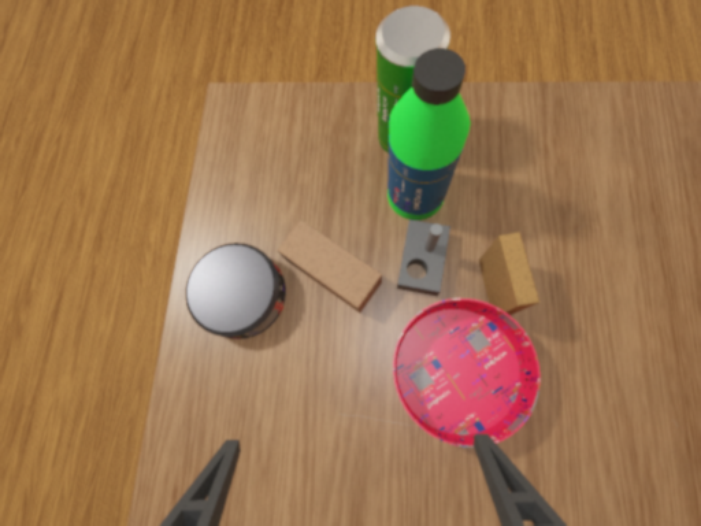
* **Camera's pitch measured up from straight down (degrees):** 16
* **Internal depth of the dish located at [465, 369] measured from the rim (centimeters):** 3
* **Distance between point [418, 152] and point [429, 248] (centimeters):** 10
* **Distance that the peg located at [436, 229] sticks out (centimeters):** 5
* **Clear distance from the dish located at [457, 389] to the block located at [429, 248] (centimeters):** 1
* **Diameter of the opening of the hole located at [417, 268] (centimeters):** 2
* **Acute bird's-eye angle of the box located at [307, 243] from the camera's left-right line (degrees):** 36
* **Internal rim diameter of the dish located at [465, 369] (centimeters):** 11
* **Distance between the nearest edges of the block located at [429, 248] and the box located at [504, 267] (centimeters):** 3
